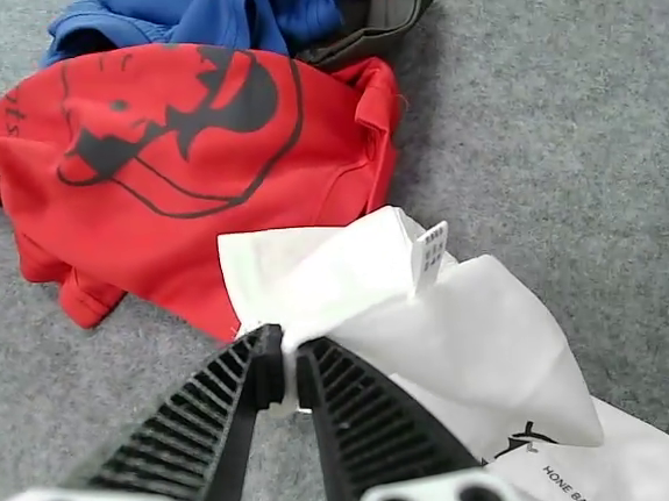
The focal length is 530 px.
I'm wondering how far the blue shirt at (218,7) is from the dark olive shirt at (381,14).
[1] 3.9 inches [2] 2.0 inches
[1]
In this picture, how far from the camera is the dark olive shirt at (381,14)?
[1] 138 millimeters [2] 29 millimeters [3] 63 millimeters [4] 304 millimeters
[4]
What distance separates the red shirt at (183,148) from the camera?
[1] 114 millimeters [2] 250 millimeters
[2]
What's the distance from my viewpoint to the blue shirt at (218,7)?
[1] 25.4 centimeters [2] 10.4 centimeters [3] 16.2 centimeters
[1]
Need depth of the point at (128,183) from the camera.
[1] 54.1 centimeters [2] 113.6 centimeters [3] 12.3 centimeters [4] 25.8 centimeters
[4]
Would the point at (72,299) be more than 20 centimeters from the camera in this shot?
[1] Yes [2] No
[1]
